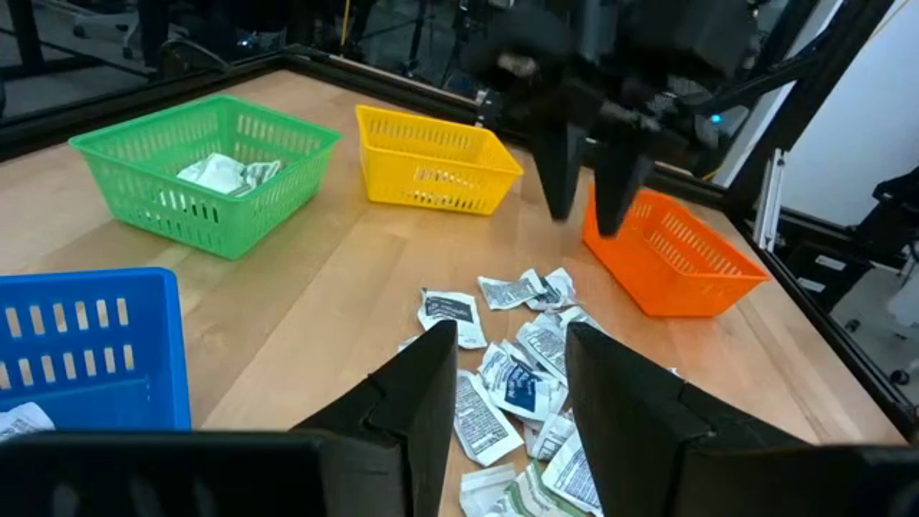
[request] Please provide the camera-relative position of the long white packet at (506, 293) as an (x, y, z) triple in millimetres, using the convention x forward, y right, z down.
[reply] (359, 33, 23)
